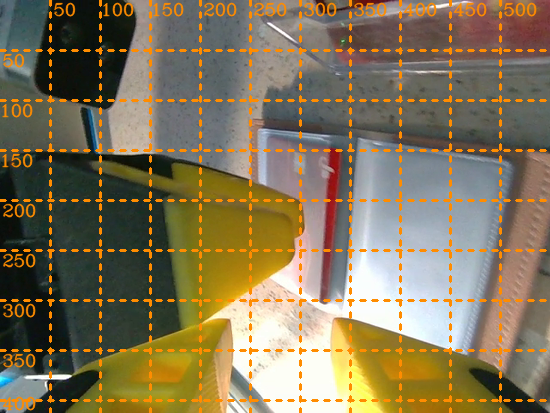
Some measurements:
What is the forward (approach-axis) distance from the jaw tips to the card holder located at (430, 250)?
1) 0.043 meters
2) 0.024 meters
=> 1
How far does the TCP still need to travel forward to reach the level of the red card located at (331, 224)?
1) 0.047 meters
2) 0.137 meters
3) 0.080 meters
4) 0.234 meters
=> 3
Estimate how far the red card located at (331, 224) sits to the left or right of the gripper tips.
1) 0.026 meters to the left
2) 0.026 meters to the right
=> 2
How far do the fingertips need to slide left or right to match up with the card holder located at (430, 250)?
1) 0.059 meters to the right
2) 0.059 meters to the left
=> 1
